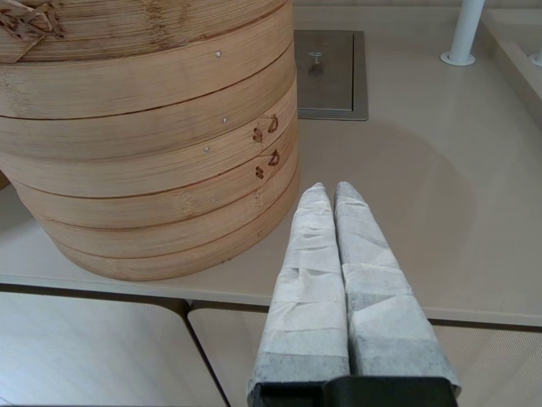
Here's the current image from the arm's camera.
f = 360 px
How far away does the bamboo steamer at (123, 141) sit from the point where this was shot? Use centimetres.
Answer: approx. 20.1 centimetres
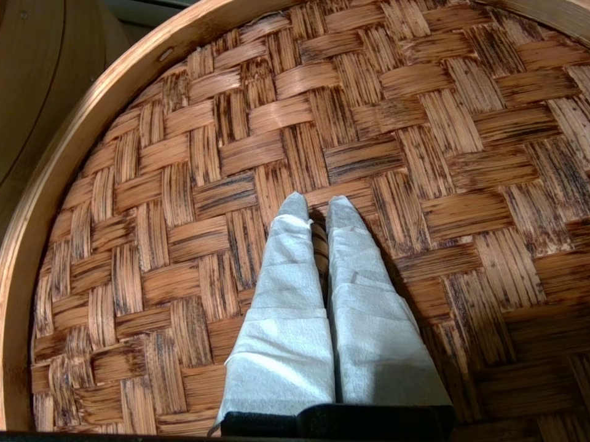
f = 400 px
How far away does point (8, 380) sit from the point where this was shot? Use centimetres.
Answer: approx. 14.0 centimetres
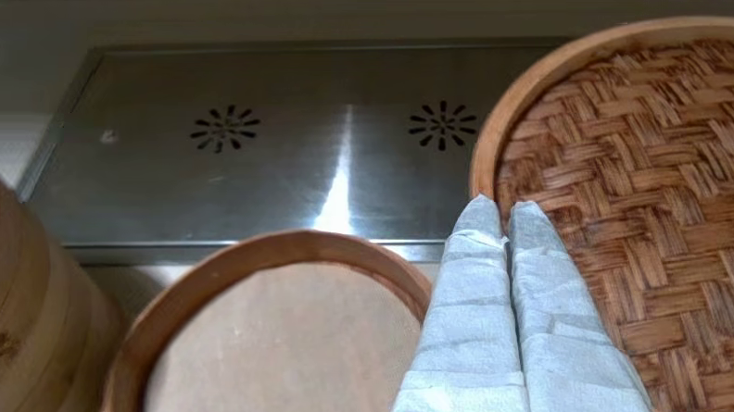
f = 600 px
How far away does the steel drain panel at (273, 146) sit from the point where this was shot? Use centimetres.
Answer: approx. 74.3 centimetres
